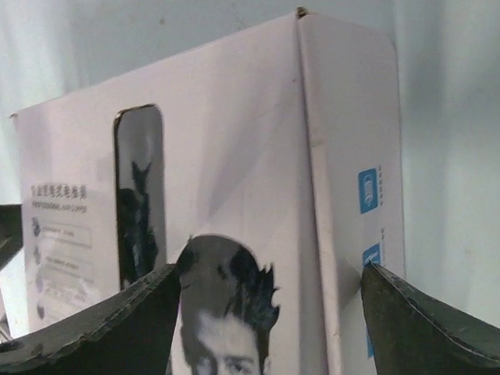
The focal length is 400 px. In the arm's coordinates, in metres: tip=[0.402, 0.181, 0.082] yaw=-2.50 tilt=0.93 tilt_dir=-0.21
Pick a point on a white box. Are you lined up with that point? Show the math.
White box: at (214, 120)
Spot straight below the gripper: (270, 270)
Offset right in the image ~ -0.024 m
Offset up in the image ~ 0.054 m
Image right, in the arm's axes = (cos(yaw), sin(yaw)) = (cos(-2.50), sin(-2.50)) = (-0.801, -0.598)
Image up, in the arm's axes = (-sin(yaw), cos(yaw)) = (0.598, -0.801)
Move = offset right * image right + offset up * image up = -0.024 * (-0.801, -0.598) + 0.054 * (0.598, -0.801) = (0.052, -0.029) m
Goal = tip + move = (0.402, 0.181) + (0.052, -0.029) = (0.454, 0.152) m
Length of the move = sqrt(0.052**2 + (-0.029)**2) = 0.060 m
Lined up (within 0.02 m)? 0.060 >= 0.02, so no
